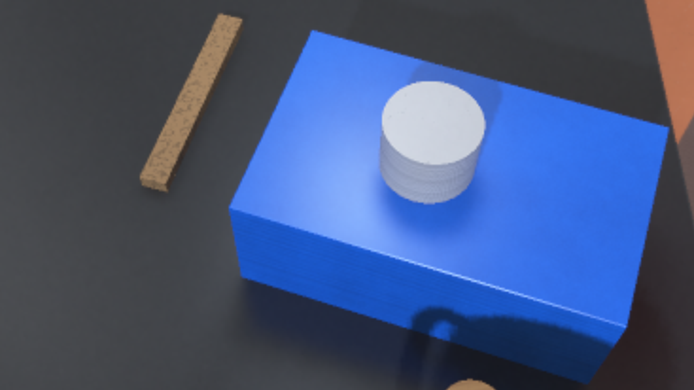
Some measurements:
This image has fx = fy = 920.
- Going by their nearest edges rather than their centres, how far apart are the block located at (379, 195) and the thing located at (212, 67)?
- Roughly 0.050m.
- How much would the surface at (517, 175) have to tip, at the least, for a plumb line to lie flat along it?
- Roughly 90 degrees.
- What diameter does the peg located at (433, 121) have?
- Roughly 0.040m.
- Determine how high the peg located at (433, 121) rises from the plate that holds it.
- Roughly 0.027m.
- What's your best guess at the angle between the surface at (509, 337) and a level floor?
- Roughly 90 degrees.
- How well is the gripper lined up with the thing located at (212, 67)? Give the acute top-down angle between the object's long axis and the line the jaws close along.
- Roughly 74 degrees.
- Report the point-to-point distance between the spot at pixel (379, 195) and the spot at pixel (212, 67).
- Roughly 0.145m.
